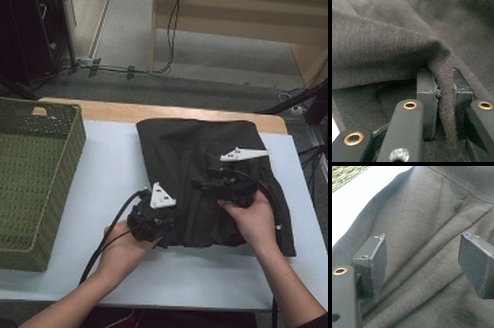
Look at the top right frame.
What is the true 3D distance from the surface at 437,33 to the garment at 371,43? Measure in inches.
approx. 4 inches
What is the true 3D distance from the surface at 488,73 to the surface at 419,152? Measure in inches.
approx. 5 inches
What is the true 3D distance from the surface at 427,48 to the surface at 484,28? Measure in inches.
approx. 4 inches
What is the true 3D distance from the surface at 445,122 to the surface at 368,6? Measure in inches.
approx. 6 inches
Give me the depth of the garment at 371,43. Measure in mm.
approx. 98 millimeters
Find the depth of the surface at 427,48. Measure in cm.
approx. 10 centimeters
